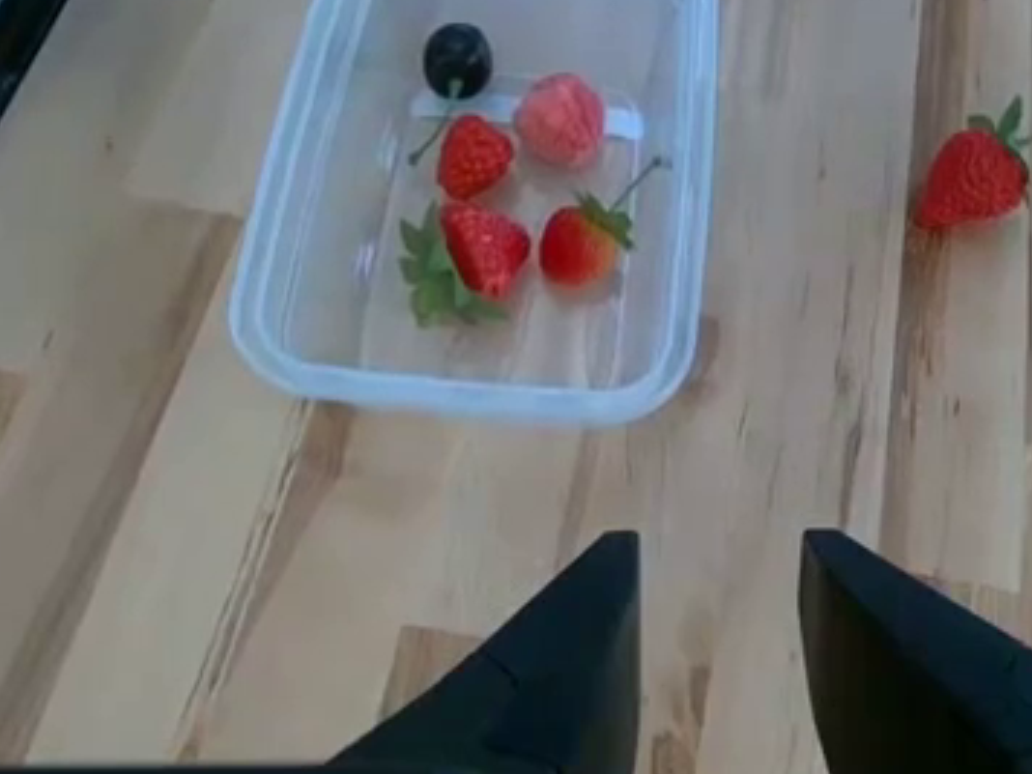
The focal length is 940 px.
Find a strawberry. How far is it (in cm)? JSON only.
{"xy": [978, 184], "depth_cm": 30.6}
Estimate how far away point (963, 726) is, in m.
0.06
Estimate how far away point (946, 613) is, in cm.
8.2
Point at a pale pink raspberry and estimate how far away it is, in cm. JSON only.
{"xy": [558, 114], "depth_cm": 30.9}
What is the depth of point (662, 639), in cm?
27.1
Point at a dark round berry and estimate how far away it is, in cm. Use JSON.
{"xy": [456, 59], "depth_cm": 32.0}
